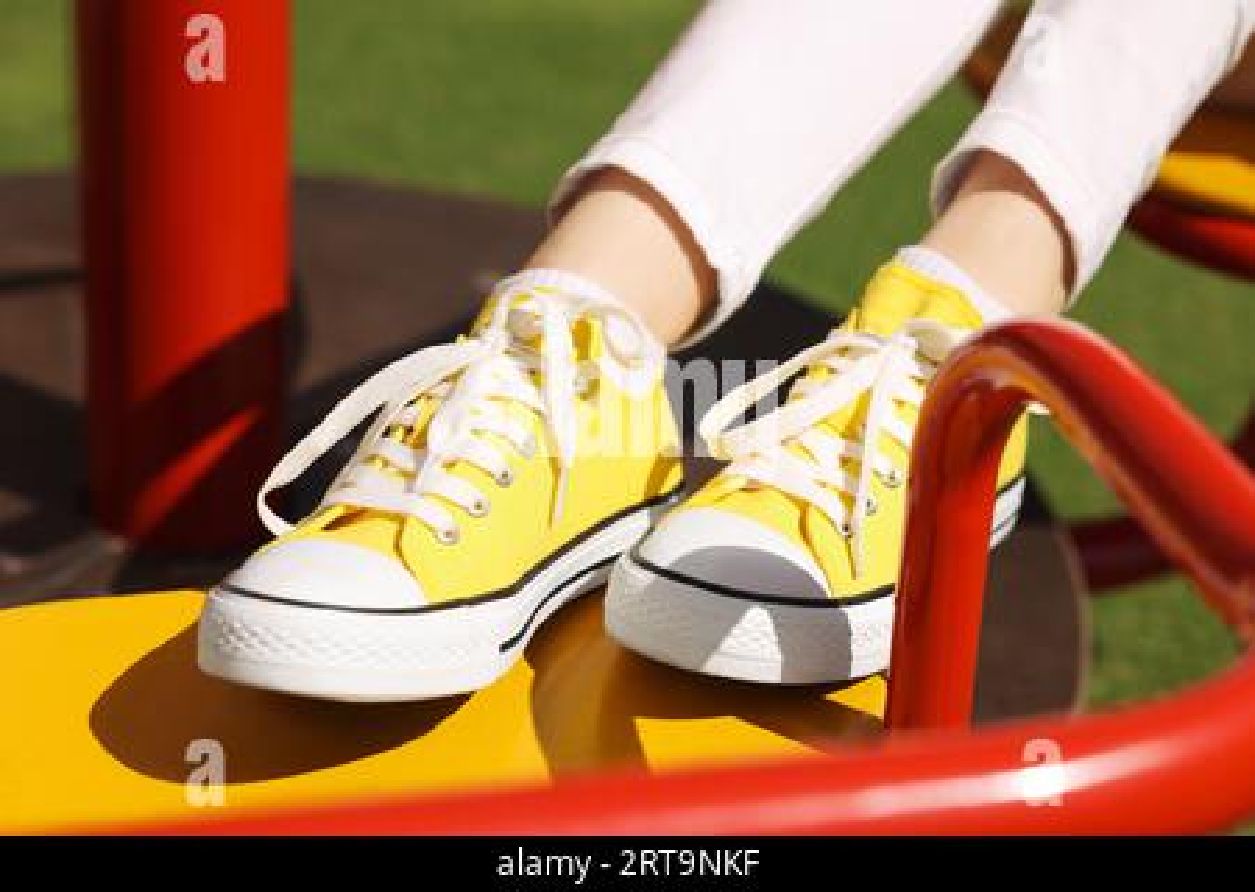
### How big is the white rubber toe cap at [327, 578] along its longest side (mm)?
Around 74 millimeters

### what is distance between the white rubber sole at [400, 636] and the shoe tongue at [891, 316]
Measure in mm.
Around 284 millimeters

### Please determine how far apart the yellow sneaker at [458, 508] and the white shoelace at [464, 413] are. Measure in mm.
Around 46 millimeters

